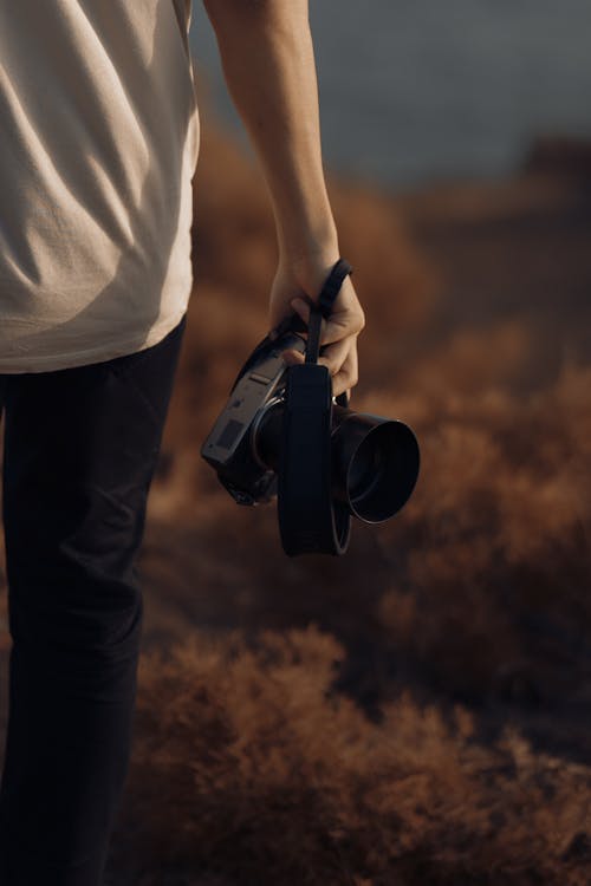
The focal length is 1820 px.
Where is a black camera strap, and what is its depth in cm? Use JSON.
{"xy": [311, 445], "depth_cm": 142.2}
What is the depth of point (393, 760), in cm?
185.7
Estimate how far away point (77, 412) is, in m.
1.43
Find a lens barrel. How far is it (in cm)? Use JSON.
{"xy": [355, 458], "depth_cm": 148.7}
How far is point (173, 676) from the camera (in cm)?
197.7
